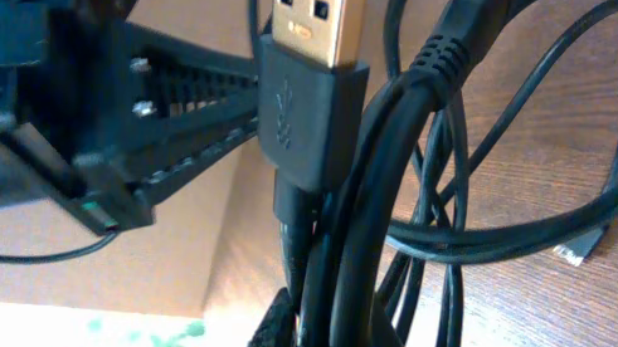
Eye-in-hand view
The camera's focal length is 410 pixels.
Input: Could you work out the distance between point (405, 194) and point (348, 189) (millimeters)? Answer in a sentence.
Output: From point (405, 194) to point (348, 189) it is 259 mm.
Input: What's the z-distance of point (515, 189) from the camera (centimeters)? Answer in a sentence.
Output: The estimated depth of point (515, 189) from the camera is 23.5 cm.
